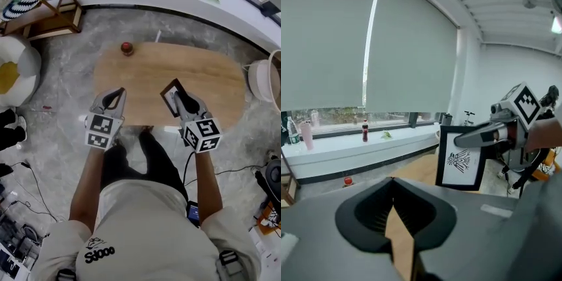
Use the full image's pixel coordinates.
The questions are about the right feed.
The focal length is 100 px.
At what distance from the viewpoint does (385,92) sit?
0.99 m

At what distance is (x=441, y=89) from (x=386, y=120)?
3.788 feet

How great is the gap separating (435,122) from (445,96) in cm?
56.5

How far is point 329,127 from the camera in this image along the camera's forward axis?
2.718 feet

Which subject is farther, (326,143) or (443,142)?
(326,143)

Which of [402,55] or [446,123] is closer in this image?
[402,55]

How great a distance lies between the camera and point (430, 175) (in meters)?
0.67

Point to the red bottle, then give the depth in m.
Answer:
(365, 130), 0.888 m

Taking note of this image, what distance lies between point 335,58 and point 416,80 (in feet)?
3.34

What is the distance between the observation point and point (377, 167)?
1.16 metres

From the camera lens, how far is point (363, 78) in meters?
0.75

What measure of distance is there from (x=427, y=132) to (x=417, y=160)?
2.918 ft

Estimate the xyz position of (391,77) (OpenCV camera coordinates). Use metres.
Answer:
(-0.313, -0.723, 0.963)

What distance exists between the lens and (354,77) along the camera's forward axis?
68.4cm

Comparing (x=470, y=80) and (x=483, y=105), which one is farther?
(x=483, y=105)

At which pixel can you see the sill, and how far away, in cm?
[383, 147], 107.6 cm

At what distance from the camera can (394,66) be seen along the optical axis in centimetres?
92.0

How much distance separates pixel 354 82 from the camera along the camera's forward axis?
27.87 inches

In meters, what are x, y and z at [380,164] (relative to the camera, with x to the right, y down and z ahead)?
(-0.506, 0.322, 1.184)
